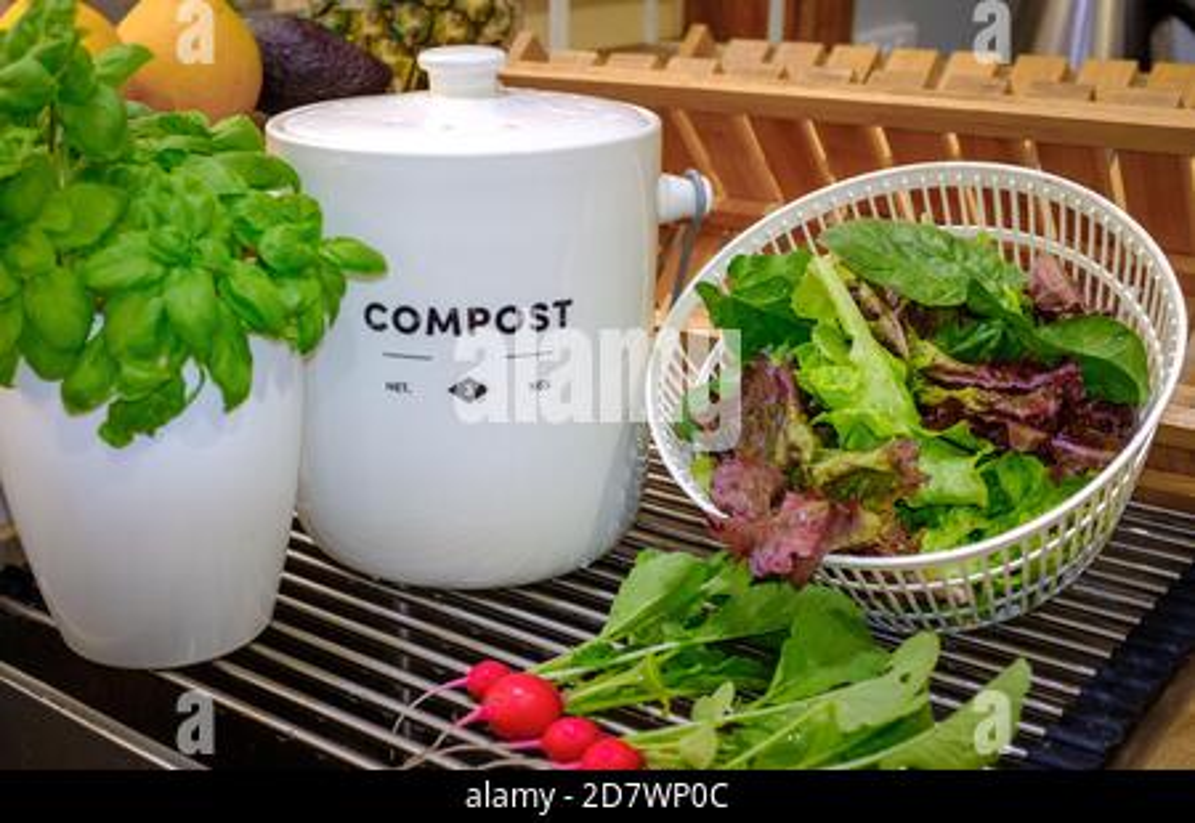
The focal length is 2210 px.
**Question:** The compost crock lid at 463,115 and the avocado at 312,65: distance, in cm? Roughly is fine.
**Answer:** 24 centimeters

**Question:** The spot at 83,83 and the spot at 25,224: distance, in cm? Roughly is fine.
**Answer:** 6 centimeters

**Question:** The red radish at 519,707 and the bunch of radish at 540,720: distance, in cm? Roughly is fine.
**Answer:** 1 centimeter

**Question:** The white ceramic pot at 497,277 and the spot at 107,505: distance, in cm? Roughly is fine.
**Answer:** 18 centimeters

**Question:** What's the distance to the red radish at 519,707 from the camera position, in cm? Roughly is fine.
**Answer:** 84 centimeters

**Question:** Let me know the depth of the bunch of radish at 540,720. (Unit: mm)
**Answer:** 848 millimeters

